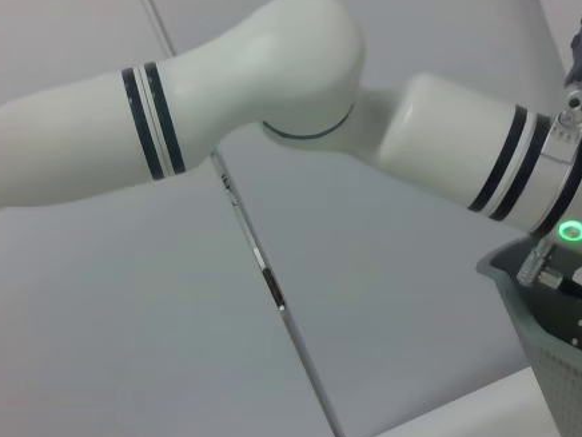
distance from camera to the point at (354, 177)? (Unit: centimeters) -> Somewhere near 82.8 centimeters.
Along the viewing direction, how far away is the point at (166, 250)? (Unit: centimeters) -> About 81.0 centimeters.
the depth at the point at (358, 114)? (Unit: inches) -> Estimated at 18.2 inches.
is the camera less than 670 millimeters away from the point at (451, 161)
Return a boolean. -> True
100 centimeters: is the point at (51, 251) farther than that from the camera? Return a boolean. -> False
